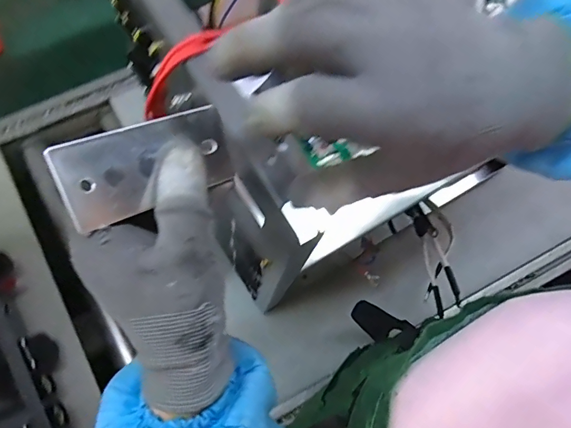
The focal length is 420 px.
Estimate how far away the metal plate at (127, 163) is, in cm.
21.4
